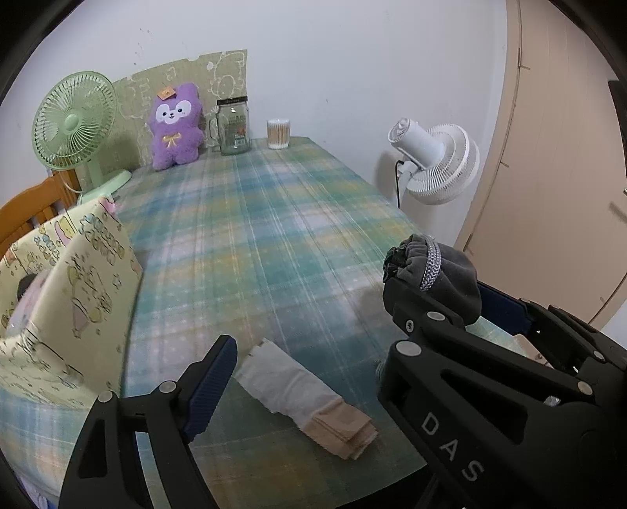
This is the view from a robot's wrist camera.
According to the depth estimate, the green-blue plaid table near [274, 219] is 11.2 inches from the camera.
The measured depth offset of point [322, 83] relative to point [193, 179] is 5.2 inches.
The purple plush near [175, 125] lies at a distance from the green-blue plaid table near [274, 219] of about 15.6 inches.
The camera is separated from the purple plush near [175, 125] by 15.8 inches.
